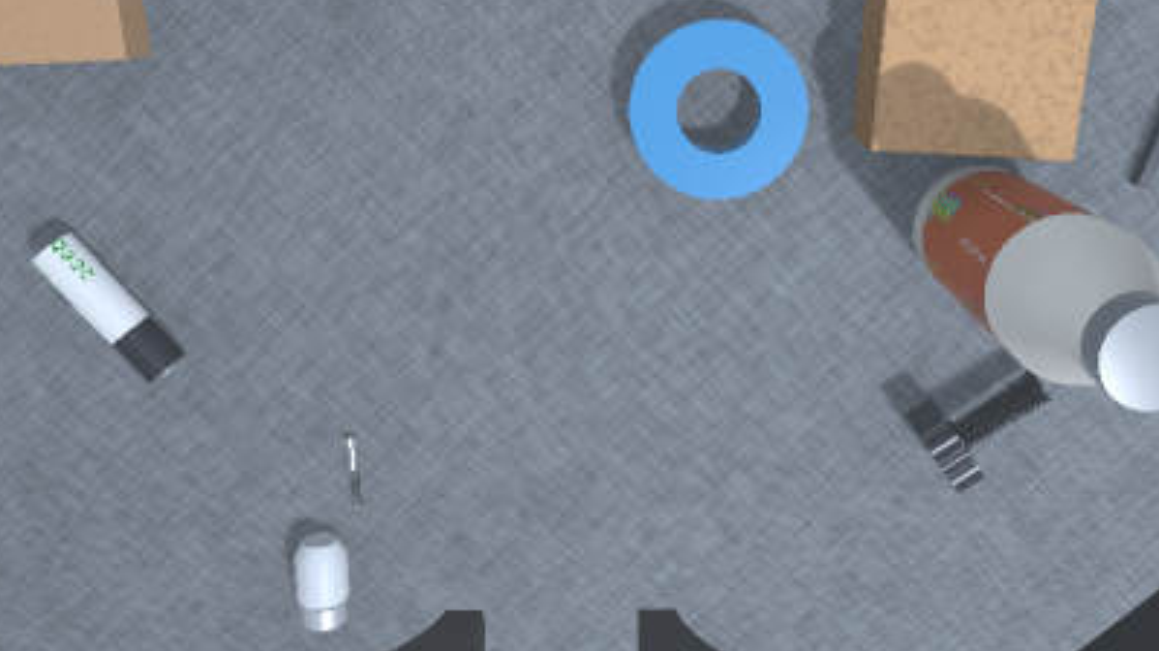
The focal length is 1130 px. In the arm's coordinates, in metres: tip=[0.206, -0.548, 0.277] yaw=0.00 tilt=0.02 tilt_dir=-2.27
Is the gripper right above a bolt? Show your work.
Bolt: pixel (352, 469)
Going straight down, the gripper lands at: (609, 234)
Gap right in the picture: about -0.109 m
Gap up in the picture: about -0.100 m
Picture right, in the arm's axes = (cos(yaw), sin(yaw)) = (cos(0.00), sin(0.00)) = (1.000, 0.000)
Picture up, in the arm's axes = (-sin(yaw), cos(yaw)) = (0.000, 1.000)
Move = gap right * picture right + gap up * picture up = -0.109 * (1.000, 0.000) + (-0.100) * (0.000, 1.000) = (-0.109, -0.100) m
Target = tip + move = (0.206, -0.548) + (-0.109, -0.100) = (0.097, -0.648) m
Distance to move = sqrt((-0.109)^2 + (-0.100)^2) = 0.148 m
Lined up (within 0.02 m)? 0.148 >= 0.02, so no
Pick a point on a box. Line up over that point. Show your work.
Box: pixel (974, 50)
Going straight down, the gripper lands at: (609, 234)
Gap right in the picture: about 0.131 m
Gap up in the picture: about 0.076 m
Picture right, in the arm's axes = (cos(yaw), sin(yaw)) = (cos(0.00), sin(0.00)) = (1.000, 0.000)
Picture up, in the arm's axes = (-sin(yaw), cos(yaw)) = (0.000, 1.000)
Move = gap right * picture right + gap up * picture up = 0.131 * (1.000, 0.000) + 0.076 * (0.000, 1.000) = (0.131, 0.076) m
Target = tip + move = (0.206, -0.548) + (0.131, 0.076) = (0.337, -0.472) m
Distance to move = sqrt(0.131^2 + 0.076^2) = 0.151 m
Already lined up (within 0.02 m)? 0.151 >= 0.02, so no
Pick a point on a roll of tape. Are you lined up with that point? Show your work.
Roll of tape: pixel (742, 155)
Going straight down, the gripper lands at: (609, 234)
Gap right in the picture: about 0.051 m
Gap up in the picture: about 0.035 m
Picture right, in the arm's axes = (cos(yaw), sin(yaw)) = (cos(0.00), sin(0.00)) = (1.000, 0.000)
Picture up, in the arm's axes = (-sin(yaw), cos(yaw)) = (0.000, 1.000)
Move = gap right * picture right + gap up * picture up = 0.051 * (1.000, 0.000) + 0.035 * (0.000, 1.000) = (0.051, 0.035) m
Target = tip + move = (0.206, -0.548) + (0.051, 0.035) = (0.257, -0.513) m
Distance to move = sqrt(0.051^2 + 0.035^2) = 0.062 m
Lined up (within 0.02 m)? 0.062 >= 0.02, so no
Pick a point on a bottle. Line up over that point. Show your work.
Bottle: pixel (1061, 289)
Going straight down, the gripper lands at: (609, 234)
Gap right in the picture: about 0.134 m
Gap up in the picture: about 0.013 m (as if seen from straight overhead; perspective puts the point's pixel below the landing spot)
Picture right, in the arm's axes = (cos(yaw), sin(yaw)) = (cos(0.00), sin(0.00)) = (1.000, 0.000)
Picture up, in the arm's axes = (-sin(yaw), cos(yaw)) = (0.000, 1.000)
Move = gap right * picture right + gap up * picture up = 0.134 * (1.000, 0.000) + 0.013 * (0.000, 1.000) = (0.134, 0.013) m
Target = tip + move = (0.206, -0.548) + (0.134, 0.013) = (0.340, -0.535) m
Distance to move = sqrt(0.134^2 + 0.013^2) = 0.135 m
Already lined up (within 0.02 m)? 0.135 >= 0.02, so no
